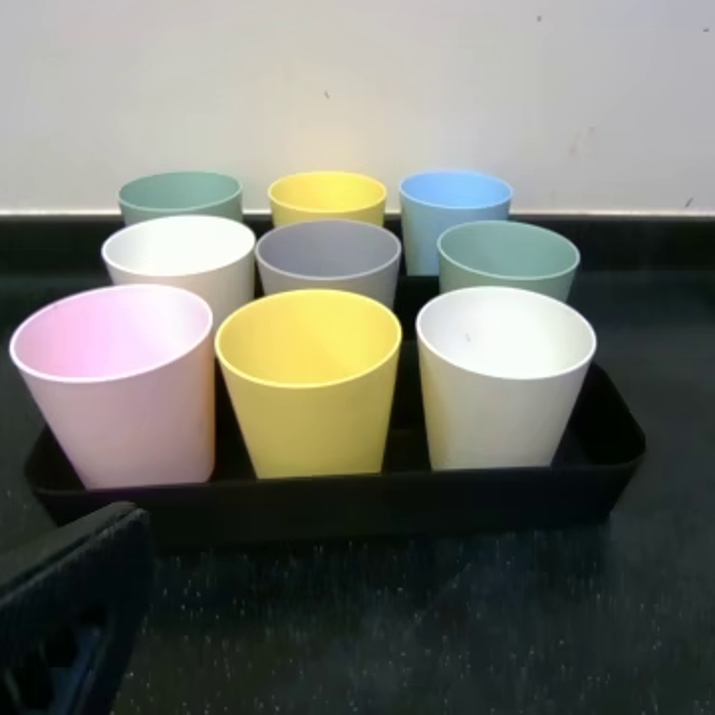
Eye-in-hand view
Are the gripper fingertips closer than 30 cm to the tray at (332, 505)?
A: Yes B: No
A
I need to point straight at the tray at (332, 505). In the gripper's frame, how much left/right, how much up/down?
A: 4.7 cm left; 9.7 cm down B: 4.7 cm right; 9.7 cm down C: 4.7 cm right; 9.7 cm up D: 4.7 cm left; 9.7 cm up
A
